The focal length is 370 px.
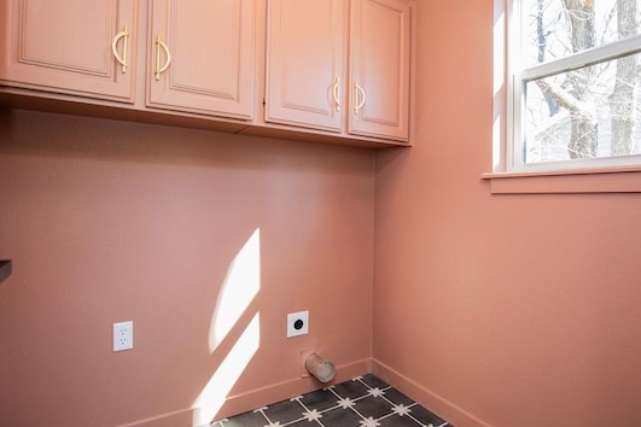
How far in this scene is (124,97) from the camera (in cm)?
130

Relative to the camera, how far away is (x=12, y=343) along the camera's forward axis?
1434 mm

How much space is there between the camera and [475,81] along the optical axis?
1.66 metres

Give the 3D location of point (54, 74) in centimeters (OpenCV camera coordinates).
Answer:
(-84, -45, 120)

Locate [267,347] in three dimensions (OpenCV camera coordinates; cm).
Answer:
(-28, 70, 196)

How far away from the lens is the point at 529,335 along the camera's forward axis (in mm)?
1473

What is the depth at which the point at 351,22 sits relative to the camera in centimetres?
176

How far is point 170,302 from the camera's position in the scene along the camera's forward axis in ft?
5.58

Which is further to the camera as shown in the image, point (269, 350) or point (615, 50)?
point (269, 350)

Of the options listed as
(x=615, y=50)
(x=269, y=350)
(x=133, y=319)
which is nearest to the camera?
(x=615, y=50)

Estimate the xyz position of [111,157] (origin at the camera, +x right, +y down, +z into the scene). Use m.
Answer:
(-0.87, -0.24, 1.57)

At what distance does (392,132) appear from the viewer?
1918 millimetres

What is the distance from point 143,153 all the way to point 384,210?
1311mm

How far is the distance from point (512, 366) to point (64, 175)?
1.99 metres

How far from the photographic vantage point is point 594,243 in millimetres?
1266

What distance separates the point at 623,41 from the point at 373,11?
1071mm

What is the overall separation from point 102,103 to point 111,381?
44.8 inches

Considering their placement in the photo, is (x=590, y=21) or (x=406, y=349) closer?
(x=590, y=21)

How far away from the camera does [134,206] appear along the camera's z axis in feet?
5.31

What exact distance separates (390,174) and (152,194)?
4.14 feet

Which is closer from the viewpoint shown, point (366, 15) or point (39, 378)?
point (39, 378)

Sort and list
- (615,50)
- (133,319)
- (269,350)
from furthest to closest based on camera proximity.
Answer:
(269,350)
(133,319)
(615,50)

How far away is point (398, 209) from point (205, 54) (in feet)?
4.12
